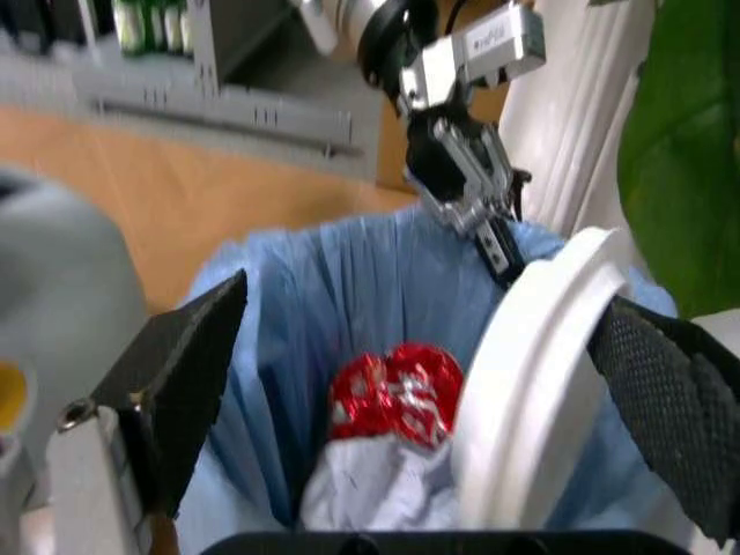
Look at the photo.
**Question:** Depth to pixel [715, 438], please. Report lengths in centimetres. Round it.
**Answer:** 7 centimetres.

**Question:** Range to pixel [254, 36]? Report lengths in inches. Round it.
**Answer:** 48 inches.

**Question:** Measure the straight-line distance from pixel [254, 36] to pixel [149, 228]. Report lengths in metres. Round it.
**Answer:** 0.66 metres.

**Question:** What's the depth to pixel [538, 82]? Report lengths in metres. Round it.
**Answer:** 0.73 metres.

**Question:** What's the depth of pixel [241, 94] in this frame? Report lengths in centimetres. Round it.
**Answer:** 105 centimetres.

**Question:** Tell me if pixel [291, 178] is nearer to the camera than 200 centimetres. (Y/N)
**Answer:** Y.

